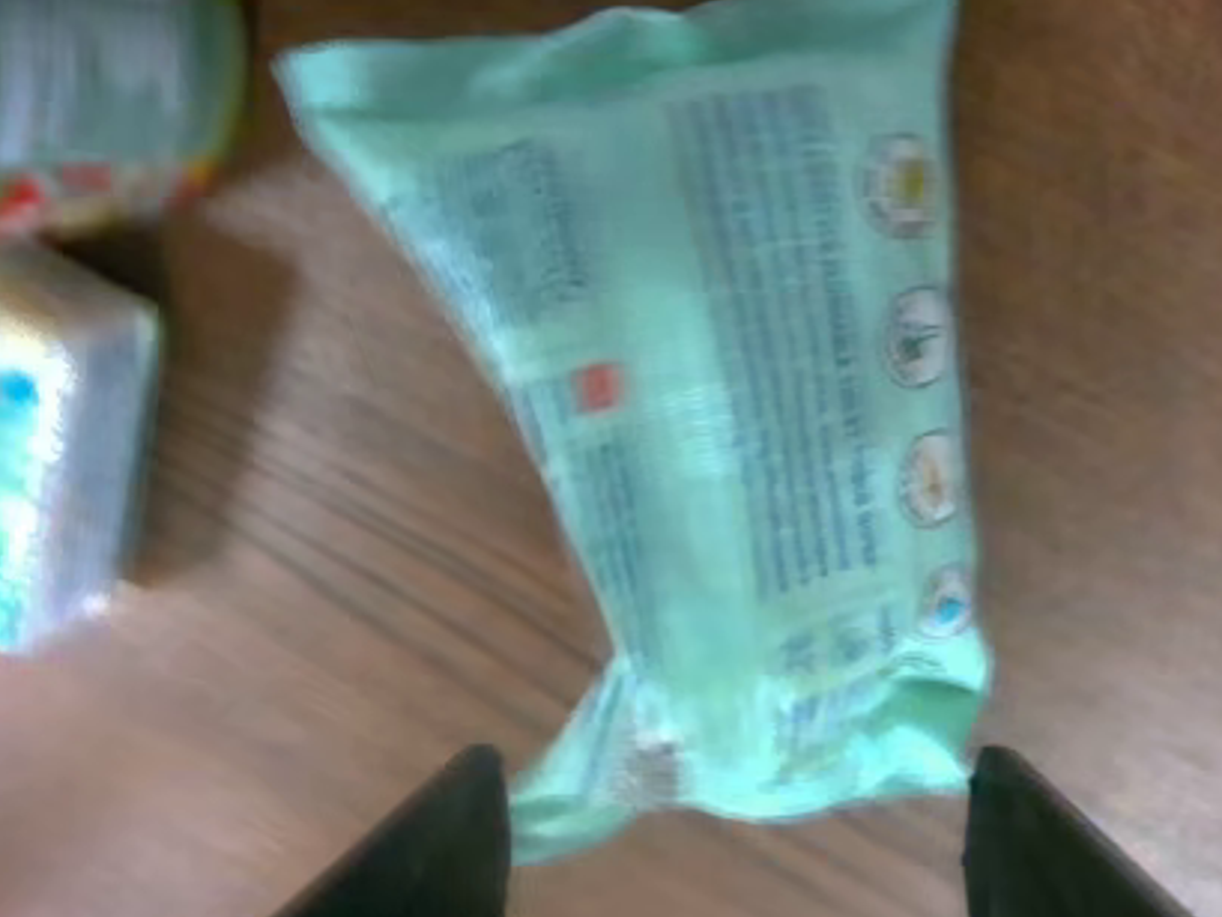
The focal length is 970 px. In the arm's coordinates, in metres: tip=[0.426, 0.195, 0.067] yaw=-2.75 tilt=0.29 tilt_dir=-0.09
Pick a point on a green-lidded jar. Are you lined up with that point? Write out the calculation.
Green-lidded jar: at (10, 43)
Where the gripper would land: (786, 647)
Gap right in the picture ~ -0.095 m
Gap up in the picture ~ 0.073 m
Picture right, in the arm's axes = (cos(yaw), sin(yaw)) = (cos(-2.75), sin(-2.75)) = (-0.924, -0.382)
Picture up, in the arm's axes = (-sin(yaw), cos(yaw)) = (0.382, -0.924)
Move = gap right * picture right + gap up * picture up = -0.095 * (-0.924, -0.382) + 0.073 * (0.382, -0.924) = (0.116, -0.031) m
New position = tip + move = (0.426, 0.195) + (0.116, -0.031) = (0.542, 0.164) m
Distance to move = sqrt(0.116**2 + (-0.031)**2) = 0.120 m
Lined up (within 0.02 m)? 0.120 >= 0.02, so no
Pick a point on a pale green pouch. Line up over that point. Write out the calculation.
Pale green pouch: at (655, 177)
Where the gripper would land: (786, 647)
Gap right in the picture ~ -0.017 m
Gap up in the picture ~ 0.058 m
Picture right, in the arm's axes = (cos(yaw), sin(yaw)) = (cos(-2.75), sin(-2.75)) = (-0.924, -0.382)
Picture up, in the arm's axes = (-sin(yaw), cos(yaw)) = (0.382, -0.924)
Move = gap right * picture right + gap up * picture up = -0.017 * (-0.924, -0.382) + 0.058 * (0.382, -0.924) = (0.038, -0.047) m
New position = tip + move = (0.426, 0.195) + (0.038, -0.047) = (0.464, 0.148) m
Distance to move = sqrt(0.038**2 + (-0.047)**2) = 0.060 m
Lined up already (within 0.02 m)? 0.060 >= 0.02, so no
